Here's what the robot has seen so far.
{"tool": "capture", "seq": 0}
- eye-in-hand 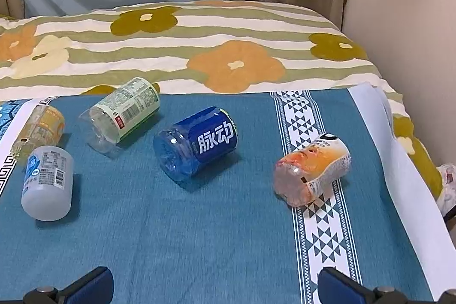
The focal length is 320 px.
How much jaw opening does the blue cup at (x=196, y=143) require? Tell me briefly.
6.0 cm
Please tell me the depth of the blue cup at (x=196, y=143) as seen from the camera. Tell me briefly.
Looks like 35.3 cm.
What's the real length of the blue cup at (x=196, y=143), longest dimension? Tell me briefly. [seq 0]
Approximately 10.2 cm.
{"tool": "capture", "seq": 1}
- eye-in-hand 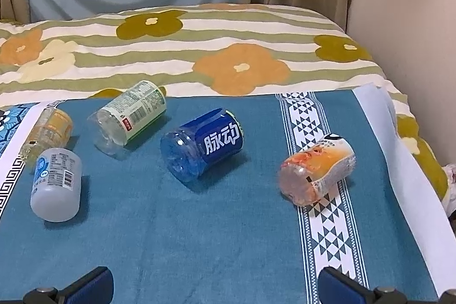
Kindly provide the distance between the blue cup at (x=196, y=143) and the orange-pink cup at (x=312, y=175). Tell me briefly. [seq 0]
13.1 cm or so.
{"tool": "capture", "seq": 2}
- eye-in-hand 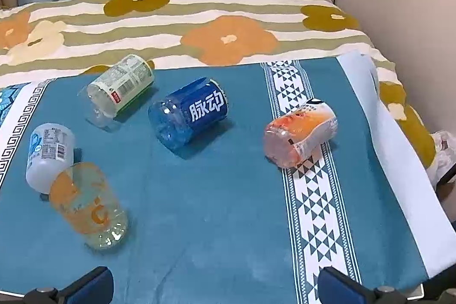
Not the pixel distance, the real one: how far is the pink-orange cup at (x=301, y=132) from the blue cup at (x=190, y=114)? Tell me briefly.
Best guess: 13.0 cm.
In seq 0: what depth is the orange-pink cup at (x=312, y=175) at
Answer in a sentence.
I'd say 32.8 cm.
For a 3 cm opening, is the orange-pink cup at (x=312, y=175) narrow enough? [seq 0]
No.
